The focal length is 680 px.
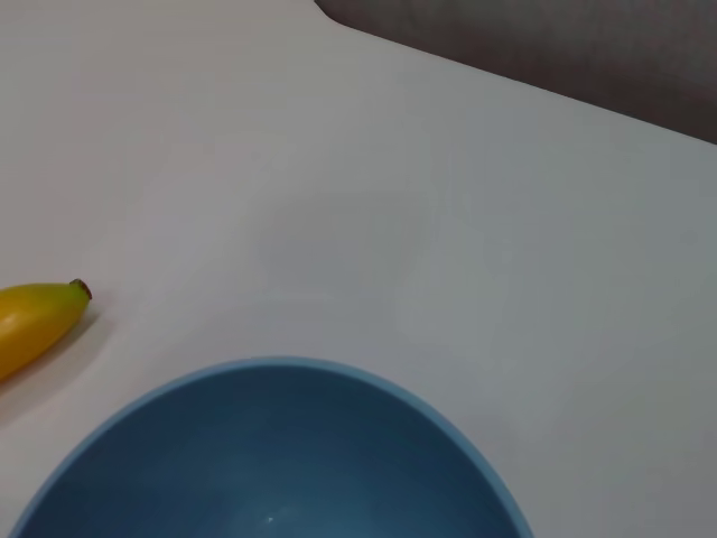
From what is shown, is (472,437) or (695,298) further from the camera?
(695,298)

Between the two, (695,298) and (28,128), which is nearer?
(695,298)

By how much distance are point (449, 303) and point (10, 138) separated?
12.24 inches

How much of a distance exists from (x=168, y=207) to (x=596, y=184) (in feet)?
0.865

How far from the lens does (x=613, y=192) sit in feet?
1.381

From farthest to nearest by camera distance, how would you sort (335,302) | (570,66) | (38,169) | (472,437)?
(570,66)
(38,169)
(335,302)
(472,437)

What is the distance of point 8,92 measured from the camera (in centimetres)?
48.4

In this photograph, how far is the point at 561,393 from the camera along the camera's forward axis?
0.329m

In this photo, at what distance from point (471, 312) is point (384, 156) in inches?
5.28

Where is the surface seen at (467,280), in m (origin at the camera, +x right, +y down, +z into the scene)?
(0.056, 0.006, 0.375)

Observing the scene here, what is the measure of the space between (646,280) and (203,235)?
25.1 cm

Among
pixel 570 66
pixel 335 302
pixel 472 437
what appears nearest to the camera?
pixel 472 437

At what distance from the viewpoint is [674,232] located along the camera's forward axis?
399 mm

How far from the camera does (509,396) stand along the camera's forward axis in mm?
328

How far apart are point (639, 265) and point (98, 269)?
0.301 m

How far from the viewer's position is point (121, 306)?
36.2 cm

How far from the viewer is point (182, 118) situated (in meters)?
0.467

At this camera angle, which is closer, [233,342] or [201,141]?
[233,342]

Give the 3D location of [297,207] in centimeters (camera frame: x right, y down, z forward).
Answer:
(-4.2, -3.8, 41.1)

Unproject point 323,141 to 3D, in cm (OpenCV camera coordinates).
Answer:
(-2.9, -8.6, 45.2)

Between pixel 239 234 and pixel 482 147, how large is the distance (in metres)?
0.171

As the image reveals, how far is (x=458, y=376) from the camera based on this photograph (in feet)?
1.099

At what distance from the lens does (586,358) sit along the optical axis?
34.2cm
